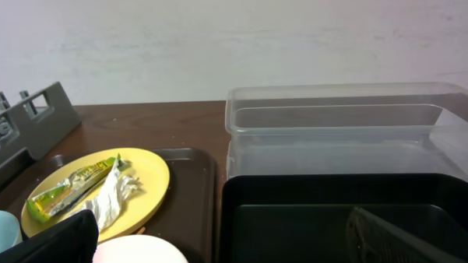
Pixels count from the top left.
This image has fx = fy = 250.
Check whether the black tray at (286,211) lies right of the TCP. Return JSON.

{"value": true}

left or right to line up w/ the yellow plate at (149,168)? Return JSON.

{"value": "left"}

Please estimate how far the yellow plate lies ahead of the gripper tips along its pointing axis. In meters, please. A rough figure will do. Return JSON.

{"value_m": 0.26}

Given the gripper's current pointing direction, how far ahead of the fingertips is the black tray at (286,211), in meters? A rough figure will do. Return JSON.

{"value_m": 0.17}

